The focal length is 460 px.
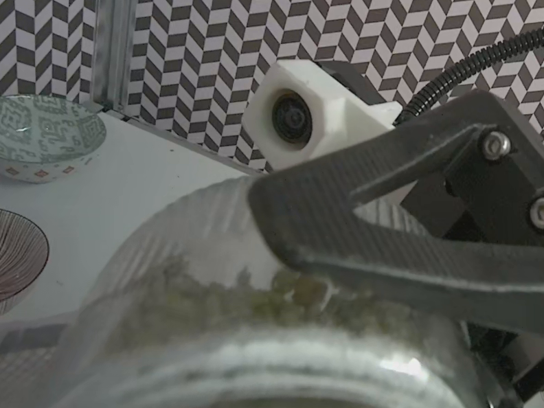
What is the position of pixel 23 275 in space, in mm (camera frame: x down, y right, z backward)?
(57, -214, -548)

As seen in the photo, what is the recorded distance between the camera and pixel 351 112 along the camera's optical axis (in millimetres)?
164

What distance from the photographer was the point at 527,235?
0.097m

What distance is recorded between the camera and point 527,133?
4.09 inches

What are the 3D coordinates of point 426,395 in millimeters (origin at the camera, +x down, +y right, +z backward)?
(29, 24, -73)

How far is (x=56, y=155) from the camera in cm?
65.2

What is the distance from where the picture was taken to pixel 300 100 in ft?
0.555

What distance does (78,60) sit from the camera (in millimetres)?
741

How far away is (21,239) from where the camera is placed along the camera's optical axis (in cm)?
55.7

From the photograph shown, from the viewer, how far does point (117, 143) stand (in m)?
0.742

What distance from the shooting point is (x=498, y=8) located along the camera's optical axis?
52.3cm

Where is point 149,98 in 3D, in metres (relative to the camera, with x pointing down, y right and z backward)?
(-0.151, -0.170, -0.789)
